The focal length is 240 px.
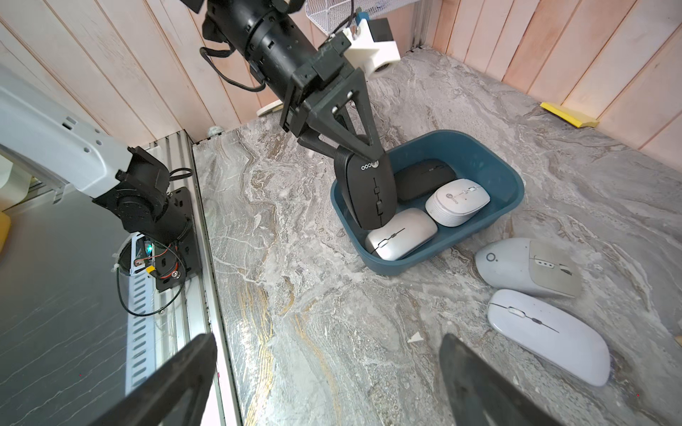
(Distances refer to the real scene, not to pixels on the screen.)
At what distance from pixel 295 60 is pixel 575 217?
0.438 meters

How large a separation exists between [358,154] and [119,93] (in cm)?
61.7

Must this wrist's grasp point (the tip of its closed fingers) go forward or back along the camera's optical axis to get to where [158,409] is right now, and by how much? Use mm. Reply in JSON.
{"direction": "back", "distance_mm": 39}

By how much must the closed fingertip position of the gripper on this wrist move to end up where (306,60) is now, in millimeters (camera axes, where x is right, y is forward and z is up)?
(-19, 107, 169)

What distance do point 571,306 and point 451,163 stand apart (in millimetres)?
233

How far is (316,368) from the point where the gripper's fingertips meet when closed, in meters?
0.237

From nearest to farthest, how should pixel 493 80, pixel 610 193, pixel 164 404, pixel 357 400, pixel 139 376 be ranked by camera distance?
pixel 164 404
pixel 357 400
pixel 139 376
pixel 610 193
pixel 493 80

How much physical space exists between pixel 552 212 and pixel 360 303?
0.319m

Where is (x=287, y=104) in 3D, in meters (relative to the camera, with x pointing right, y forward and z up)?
(-0.037, 0.220, 0.091)

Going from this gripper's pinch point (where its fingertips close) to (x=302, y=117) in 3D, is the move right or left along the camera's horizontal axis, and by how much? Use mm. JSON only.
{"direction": "left", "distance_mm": 24}

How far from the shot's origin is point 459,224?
359mm

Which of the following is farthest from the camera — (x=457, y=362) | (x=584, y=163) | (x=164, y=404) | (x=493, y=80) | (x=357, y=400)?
(x=493, y=80)

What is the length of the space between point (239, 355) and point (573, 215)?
0.511m

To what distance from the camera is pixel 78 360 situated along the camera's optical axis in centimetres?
33.7

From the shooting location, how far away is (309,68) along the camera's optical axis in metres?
0.198

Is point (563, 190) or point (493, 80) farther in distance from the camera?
point (493, 80)

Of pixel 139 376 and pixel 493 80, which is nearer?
pixel 139 376

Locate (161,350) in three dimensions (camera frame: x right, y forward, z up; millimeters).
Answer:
(-230, 330, -182)

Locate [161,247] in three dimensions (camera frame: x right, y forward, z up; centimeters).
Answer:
(-28.5, 40.8, -6.1)

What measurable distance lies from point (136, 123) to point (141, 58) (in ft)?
0.484

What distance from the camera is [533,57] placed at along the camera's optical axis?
49.5 cm

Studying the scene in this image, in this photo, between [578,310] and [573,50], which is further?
[573,50]

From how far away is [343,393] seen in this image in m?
0.274

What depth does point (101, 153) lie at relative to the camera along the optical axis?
0.279 m

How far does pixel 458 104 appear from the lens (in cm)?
53.1

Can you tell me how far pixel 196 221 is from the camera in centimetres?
44.5

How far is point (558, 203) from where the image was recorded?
1.204 feet
